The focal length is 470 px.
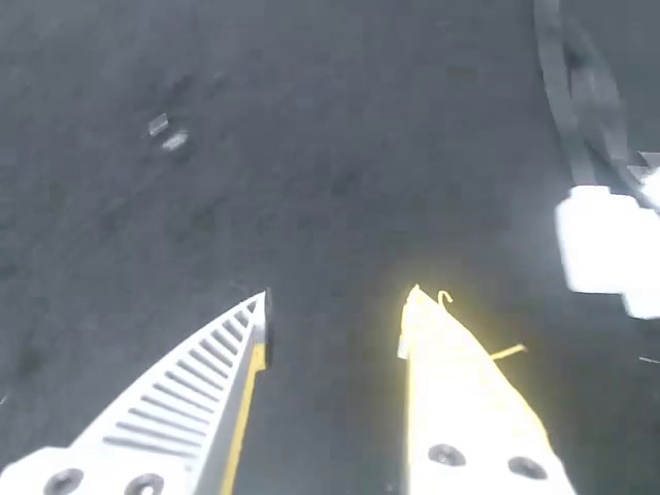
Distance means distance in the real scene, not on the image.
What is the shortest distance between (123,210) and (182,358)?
13.1 centimetres

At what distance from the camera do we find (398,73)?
25.1cm

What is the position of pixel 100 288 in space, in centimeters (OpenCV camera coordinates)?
(-9.3, 2.0, 20.0)

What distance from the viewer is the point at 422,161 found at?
23.8 centimetres

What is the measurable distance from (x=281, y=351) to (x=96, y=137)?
130 millimetres

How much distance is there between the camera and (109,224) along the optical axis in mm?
208

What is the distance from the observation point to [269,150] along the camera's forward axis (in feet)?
0.746

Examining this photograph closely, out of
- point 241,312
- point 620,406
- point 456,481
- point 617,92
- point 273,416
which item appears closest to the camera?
point 456,481

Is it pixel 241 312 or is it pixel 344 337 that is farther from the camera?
pixel 344 337

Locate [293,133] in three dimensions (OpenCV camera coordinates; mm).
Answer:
(-12, -53, 232)

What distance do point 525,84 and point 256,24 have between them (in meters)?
0.150

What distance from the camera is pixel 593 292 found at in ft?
0.757

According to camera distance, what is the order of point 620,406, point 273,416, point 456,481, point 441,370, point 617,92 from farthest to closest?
point 617,92 > point 620,406 > point 273,416 > point 441,370 > point 456,481

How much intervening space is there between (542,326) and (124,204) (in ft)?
0.661

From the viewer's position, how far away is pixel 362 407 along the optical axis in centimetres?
20.1

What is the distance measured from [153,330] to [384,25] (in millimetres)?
198

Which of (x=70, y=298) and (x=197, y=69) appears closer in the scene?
(x=70, y=298)

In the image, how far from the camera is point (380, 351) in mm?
208

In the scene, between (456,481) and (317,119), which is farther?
(317,119)

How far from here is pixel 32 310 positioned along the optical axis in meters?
0.195

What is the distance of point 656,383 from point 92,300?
0.261 m

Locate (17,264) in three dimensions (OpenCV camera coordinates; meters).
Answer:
(-0.127, 0.010, 0.199)

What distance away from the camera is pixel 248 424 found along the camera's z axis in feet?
0.633
